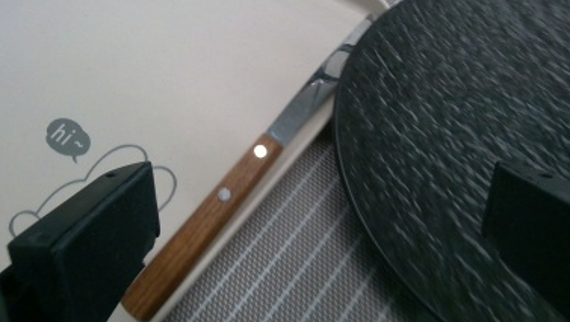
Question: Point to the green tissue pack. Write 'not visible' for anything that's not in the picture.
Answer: not visible

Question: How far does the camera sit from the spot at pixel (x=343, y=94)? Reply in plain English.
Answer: From where the picture was taken, the spot at pixel (x=343, y=94) is about 161 millimeters away.

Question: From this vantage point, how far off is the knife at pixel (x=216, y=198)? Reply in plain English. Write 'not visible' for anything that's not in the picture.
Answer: The camera's distance to the knife at pixel (x=216, y=198) comes out to 161 millimeters.

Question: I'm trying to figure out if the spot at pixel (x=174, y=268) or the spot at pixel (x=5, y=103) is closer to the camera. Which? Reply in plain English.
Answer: Between the spot at pixel (x=174, y=268) and the spot at pixel (x=5, y=103), the one closer to the camera is the spot at pixel (x=174, y=268).

